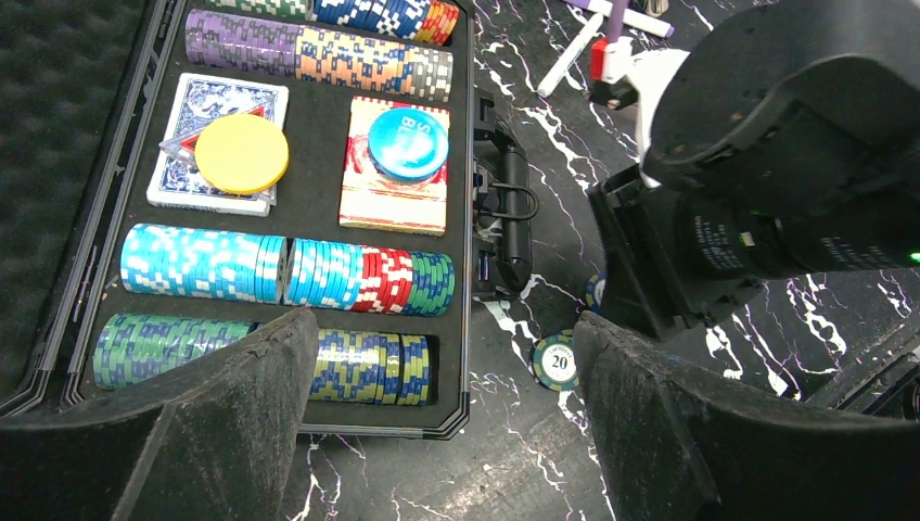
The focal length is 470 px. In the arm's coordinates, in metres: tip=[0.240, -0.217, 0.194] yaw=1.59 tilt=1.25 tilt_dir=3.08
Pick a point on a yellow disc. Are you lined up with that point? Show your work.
Yellow disc: at (241, 147)
Going straight down, the gripper lands at: (400, 371)
Gap right in the image ≈ -0.098 m
Gap up in the image ≈ 0.121 m
Image right, in the arm's axes = (cos(yaw), sin(yaw)) = (cos(1.59), sin(1.59)) = (-0.019, 1.000)
Image up, in the arm's axes = (-sin(yaw), cos(yaw)) = (-1.000, -0.019)
Move = gap right * image right + gap up * image up = -0.098 * (-0.019, 1.000) + 0.121 * (-1.000, -0.019) = (-0.119, -0.100) m
Target = tip + move = (0.240, -0.217) + (-0.119, -0.100) = (0.121, -0.317) m
Length of the move = sqrt((-0.119)^2 + (-0.100)^2) = 0.155 m
Lined up (within 0.02 m)? 0.155 >= 0.02, so no
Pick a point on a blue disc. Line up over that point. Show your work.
Blue disc: at (407, 136)
Going straight down, the gripper lands at: (400, 371)
Gap right in the image ≈ -0.003 m
Gap up in the image ≈ 0.140 m
Image right, in the arm's axes = (cos(yaw), sin(yaw)) = (cos(1.59), sin(1.59)) = (-0.019, 1.000)
Image up, in the arm's axes = (-sin(yaw), cos(yaw)) = (-1.000, -0.019)
Move = gap right * image right + gap up * image up = -0.003 * (-0.019, 1.000) + 0.140 * (-1.000, -0.019) = (-0.140, -0.006) m
Target = tip + move = (0.240, -0.217) + (-0.140, -0.006) = (0.100, -0.223) m
Length of the move = sqrt((-0.140)^2 + (-0.006)^2) = 0.140 m
Lined up before moving (within 0.02 m)? 0.140 >= 0.02, so no
